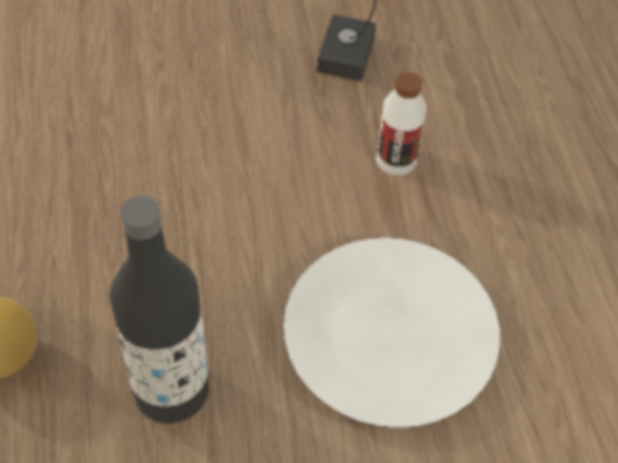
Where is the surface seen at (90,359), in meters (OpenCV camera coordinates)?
(-0.225, 0.132, 1.013)

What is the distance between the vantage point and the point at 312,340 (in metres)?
1.021

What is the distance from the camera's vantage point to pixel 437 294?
106.5cm

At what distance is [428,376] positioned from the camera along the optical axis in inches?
39.71

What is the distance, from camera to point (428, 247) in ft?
3.564

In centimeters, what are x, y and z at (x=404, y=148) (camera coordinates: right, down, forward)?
(11.2, -9.7, 113.1)

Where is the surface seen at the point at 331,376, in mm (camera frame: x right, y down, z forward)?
(23, 149, 998)

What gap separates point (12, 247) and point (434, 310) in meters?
0.473

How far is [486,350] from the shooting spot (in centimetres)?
101.5

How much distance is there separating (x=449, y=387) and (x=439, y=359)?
0.123 feet

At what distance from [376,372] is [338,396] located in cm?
5.4

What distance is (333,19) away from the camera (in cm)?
128.4

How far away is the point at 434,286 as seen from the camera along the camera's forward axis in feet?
3.508

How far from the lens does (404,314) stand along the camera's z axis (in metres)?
1.051

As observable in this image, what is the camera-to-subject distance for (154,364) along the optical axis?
87.4 cm
